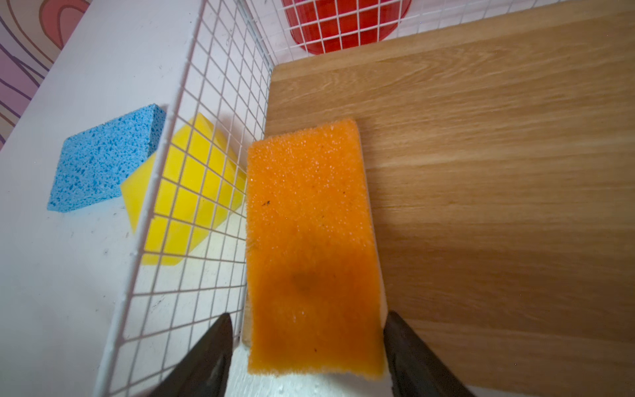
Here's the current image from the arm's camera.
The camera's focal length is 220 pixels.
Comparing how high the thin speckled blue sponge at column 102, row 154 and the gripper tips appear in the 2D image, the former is higher.
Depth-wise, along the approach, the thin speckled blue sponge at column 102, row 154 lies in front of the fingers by 15 centimetres.
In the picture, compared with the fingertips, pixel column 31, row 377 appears lower.
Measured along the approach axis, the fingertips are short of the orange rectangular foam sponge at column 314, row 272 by 2 centimetres.
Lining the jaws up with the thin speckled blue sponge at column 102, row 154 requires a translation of 19 centimetres left and 3 centimetres up.
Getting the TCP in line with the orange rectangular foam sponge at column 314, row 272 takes 1 centimetre right and 1 centimetre up.
